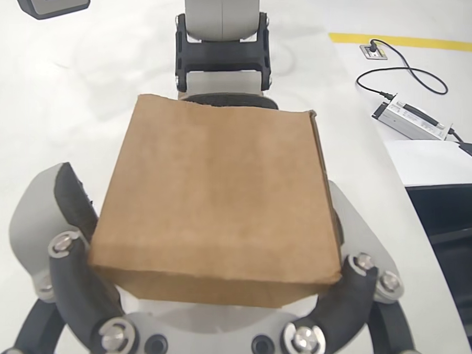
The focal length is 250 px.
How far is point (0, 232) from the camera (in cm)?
15.6
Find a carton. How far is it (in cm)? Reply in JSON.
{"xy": [218, 194], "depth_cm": 9.3}
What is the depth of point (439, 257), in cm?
47.7
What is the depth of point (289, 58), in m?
0.281
